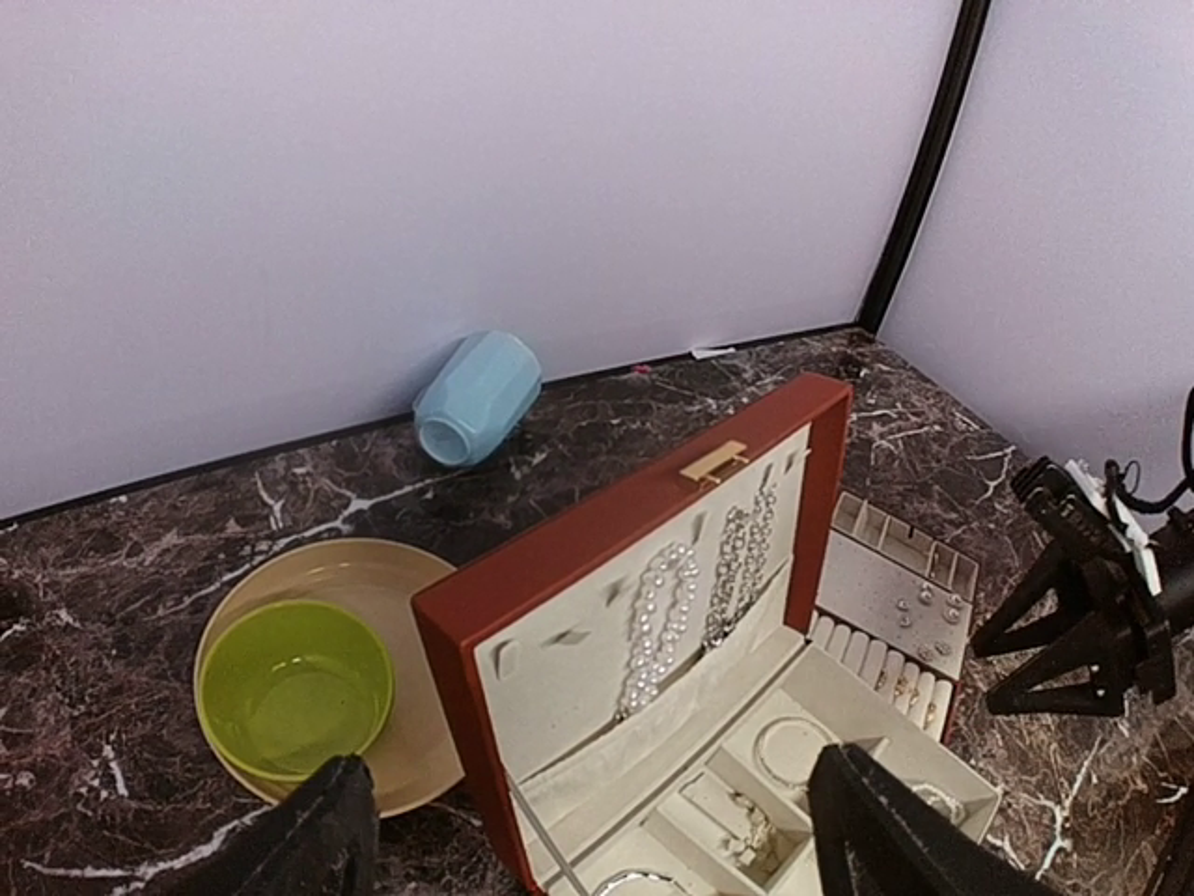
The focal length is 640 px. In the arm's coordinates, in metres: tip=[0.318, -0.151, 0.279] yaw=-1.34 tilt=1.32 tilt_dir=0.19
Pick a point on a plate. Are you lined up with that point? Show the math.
Plate: pixel (370, 577)
Where the gripper would land if lowered straight down: below the image
Offset right in the image ~ -0.114 m
Offset up in the image ~ 0.235 m
Image right, in the arm's axes = (cos(yaw), sin(yaw)) = (cos(-1.34), sin(-1.34)) = (0.229, -0.973)
Image up, in the arm's axes = (-sin(yaw), cos(yaw)) = (0.973, 0.229)
Move = offset right * image right + offset up * image up = -0.114 * (0.229, -0.973) + 0.235 * (0.973, 0.229) = (0.203, 0.165) m
Goal = tip + move = (0.318, -0.151) + (0.203, 0.165) = (0.521, 0.014) m
Length of the move = sqrt(0.203**2 + 0.165**2) = 0.262 m
Lined up (within 0.02 m)? 0.262 >= 0.02, so no
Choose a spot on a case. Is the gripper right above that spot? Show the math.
Case: pixel (549, 635)
Where the gripper would land if lowered straight down: below the image
Offset right in the image ~ -0.002 m
Offset up in the image ~ 0.090 m
Image right, in the arm's axes = (cos(yaw), sin(yaw)) = (cos(-1.34), sin(-1.34)) = (0.229, -0.973)
Image up, in the arm's axes = (-sin(yaw), cos(yaw)) = (0.973, 0.229)
Move = offset right * image right + offset up * image up = -0.002 * (0.229, -0.973) + 0.090 * (0.973, 0.229) = (0.087, 0.023) m
Goal = tip + move = (0.318, -0.151) + (0.087, 0.023) = (0.405, -0.128) m
Length of the move = sqrt(0.087**2 + 0.023**2) = 0.090 m
Lined up (within 0.02 m)? 0.090 >= 0.02, so no
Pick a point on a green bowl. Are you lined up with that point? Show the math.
Green bowl: pixel (295, 682)
Where the gripper would land if lowered straight down: below the image
Offset right in the image ~ -0.142 m
Offset up in the image ~ 0.143 m
Image right, in the arm's axes = (cos(yaw), sin(yaw)) = (cos(-1.34), sin(-1.34)) = (0.229, -0.973)
Image up, in the arm's axes = (-sin(yaw), cos(yaw)) = (0.973, 0.229)
Move = offset right * image right + offset up * image up = -0.142 * (0.229, -0.973) + 0.143 * (0.973, 0.229) = (0.107, 0.171) m
Goal = tip + move = (0.318, -0.151) + (0.107, 0.171) = (0.425, 0.020) m
Length of the move = sqrt(0.107**2 + 0.171**2) = 0.202 m
Lined up (within 0.02 m)? 0.202 >= 0.02, so no
